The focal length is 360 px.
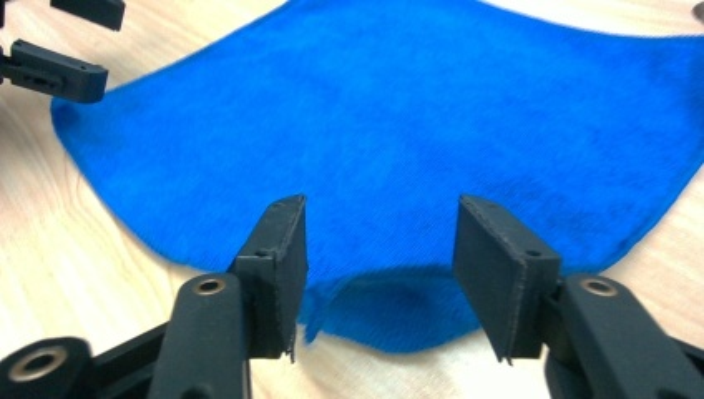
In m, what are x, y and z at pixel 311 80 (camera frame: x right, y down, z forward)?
(-0.028, -0.082, 0.249)

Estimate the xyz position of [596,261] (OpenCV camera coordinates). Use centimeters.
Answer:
(10.9, 2.8, 15.9)

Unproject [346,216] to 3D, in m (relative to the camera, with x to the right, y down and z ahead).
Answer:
(-0.003, 0.009, 0.181)

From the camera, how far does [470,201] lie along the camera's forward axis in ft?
0.324

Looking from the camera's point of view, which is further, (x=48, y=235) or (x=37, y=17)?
(x=37, y=17)

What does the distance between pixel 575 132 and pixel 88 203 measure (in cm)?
27.9

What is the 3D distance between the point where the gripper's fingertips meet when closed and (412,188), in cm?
8.1

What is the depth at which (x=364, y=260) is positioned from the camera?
168 millimetres

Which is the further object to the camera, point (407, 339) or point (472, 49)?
point (472, 49)

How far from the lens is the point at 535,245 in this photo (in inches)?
2.93

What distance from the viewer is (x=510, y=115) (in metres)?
0.215

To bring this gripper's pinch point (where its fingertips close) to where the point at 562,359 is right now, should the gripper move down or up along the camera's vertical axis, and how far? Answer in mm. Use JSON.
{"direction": "down", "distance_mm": 22}

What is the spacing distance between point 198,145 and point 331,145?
0.271ft

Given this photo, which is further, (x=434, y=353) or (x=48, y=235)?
(x=48, y=235)

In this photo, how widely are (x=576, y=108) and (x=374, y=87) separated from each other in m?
0.123

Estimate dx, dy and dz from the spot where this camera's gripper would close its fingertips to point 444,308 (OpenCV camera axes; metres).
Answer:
(0.031, 0.040, 0.040)

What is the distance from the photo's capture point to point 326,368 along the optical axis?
143 mm

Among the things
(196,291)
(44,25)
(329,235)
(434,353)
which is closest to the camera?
(196,291)

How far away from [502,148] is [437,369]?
0.403ft

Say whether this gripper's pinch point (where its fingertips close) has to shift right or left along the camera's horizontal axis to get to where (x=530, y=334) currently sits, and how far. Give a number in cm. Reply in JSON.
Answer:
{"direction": "right", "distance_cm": 2.7}

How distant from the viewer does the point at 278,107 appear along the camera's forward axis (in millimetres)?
235

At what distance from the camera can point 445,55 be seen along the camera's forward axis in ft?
0.837

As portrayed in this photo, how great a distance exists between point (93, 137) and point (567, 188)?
281 mm

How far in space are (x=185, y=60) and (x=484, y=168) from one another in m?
0.234

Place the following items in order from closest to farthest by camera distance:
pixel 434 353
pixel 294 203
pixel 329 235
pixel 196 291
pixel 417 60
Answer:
pixel 196 291 → pixel 294 203 → pixel 434 353 → pixel 329 235 → pixel 417 60

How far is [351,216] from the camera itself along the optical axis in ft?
0.594

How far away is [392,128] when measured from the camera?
0.215 metres
